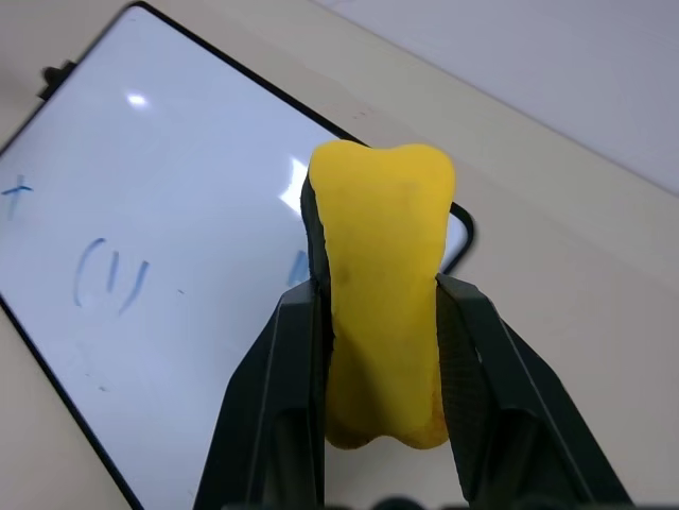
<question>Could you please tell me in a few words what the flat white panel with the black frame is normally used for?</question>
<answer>Writing with dry-erase markers</answer>
<question>As seen in the photo, which lies farther from the camera: the spot at 532,492 or the spot at 401,278?</question>
<answer>the spot at 401,278</answer>
<question>How far is the spot at 368,287 from where the picture was taken?</question>
<answer>9.0 cm</answer>
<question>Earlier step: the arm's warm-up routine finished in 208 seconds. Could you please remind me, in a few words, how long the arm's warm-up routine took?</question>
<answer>208 seconds</answer>
<question>Along the viewing direction, how far away is the eraser seen at 383,287?</question>
<answer>9.0 cm</answer>
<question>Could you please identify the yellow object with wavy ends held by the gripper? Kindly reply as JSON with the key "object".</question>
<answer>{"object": "eraser"}</answer>
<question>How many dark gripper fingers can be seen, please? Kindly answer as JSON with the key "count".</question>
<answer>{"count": 2}</answer>
<question>If you stretched a string from the eraser seen at 383,287 straight to the spot at 424,374, how long would it be?</question>
<answer>2.0 cm</answer>
